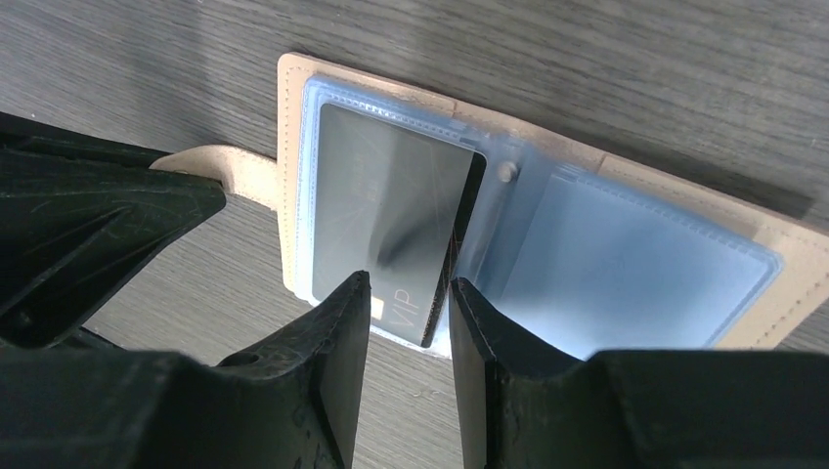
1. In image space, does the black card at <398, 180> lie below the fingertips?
Nope
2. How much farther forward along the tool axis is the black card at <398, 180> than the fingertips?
Around 0.018 m
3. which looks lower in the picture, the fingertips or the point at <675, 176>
The fingertips
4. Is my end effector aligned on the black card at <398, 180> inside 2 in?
Yep
